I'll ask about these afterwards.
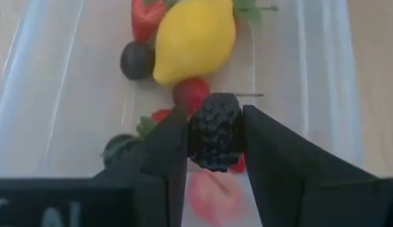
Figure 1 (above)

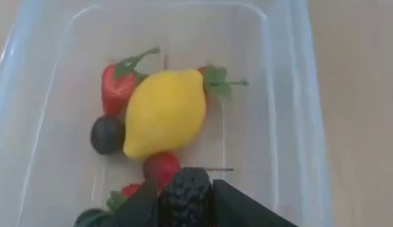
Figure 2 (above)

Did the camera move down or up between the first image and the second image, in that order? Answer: up
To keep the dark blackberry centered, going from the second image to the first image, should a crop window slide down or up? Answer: up
